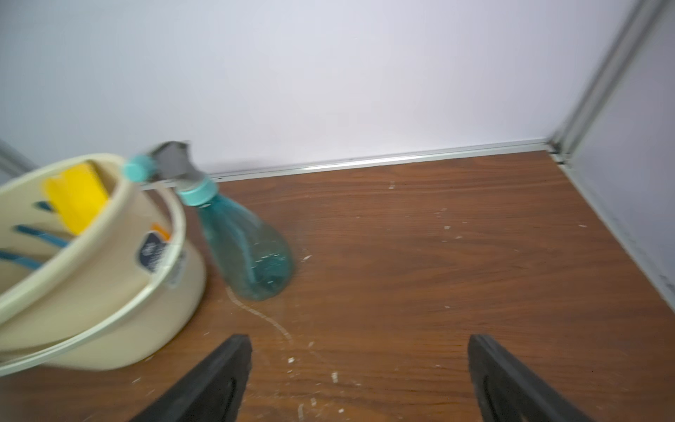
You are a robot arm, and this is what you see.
How long would a straight line from the surface at x=290, y=90 to the surface at x=404, y=253 be? A rough figure will do. Spell it out. -> Three hundred twenty-six millimetres.
From where this photo was taken, how far away is the surface at x=579, y=260? A rough figure will do. Spell it out. -> Three hundred twenty-four millimetres.
Give me the direct distance from the surface at x=428, y=253 to the surface at x=582, y=232. A rough figure will do. Spell it out. -> Two hundred twenty-eight millimetres.
